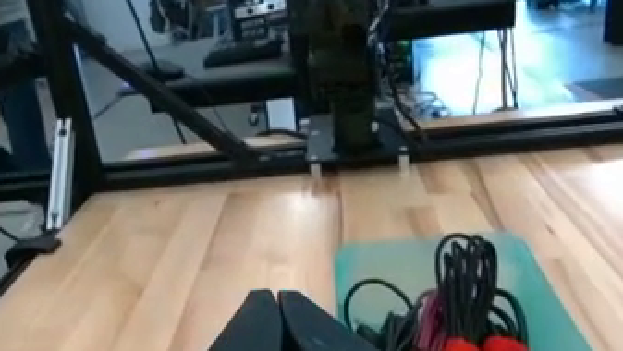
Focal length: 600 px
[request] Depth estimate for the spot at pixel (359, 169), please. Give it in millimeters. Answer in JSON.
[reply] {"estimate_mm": 772}
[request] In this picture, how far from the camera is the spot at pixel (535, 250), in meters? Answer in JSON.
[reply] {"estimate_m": 0.542}
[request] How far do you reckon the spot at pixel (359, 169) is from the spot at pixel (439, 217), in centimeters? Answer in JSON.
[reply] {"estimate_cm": 17.3}
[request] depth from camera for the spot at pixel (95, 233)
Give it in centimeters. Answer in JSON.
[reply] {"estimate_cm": 66.3}
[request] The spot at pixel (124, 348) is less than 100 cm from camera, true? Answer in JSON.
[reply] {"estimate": true}
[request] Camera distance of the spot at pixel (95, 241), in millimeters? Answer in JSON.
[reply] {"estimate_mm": 647}
